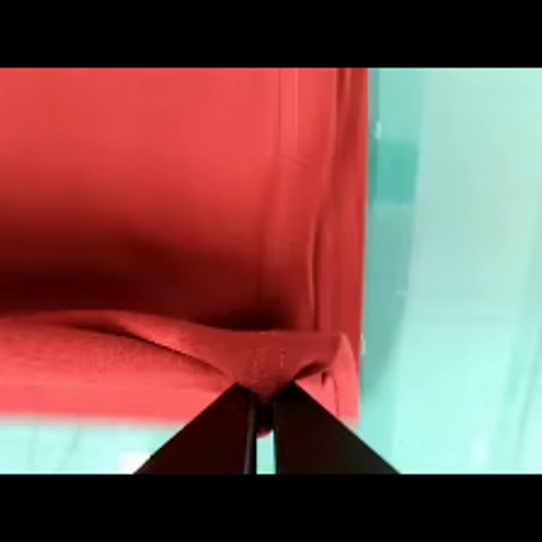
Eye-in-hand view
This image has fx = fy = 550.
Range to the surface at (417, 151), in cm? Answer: The camera is 21.8 centimetres from the surface at (417, 151).
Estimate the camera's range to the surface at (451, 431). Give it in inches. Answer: Roughly 10.8 inches.
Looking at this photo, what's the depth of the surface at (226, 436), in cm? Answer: It's roughly 12.0 centimetres from the lens.
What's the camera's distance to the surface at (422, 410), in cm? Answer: Approximately 26.9 centimetres.
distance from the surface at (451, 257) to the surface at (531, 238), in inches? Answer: That's roughly 1.3 inches.
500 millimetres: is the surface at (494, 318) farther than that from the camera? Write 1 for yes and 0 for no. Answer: 0
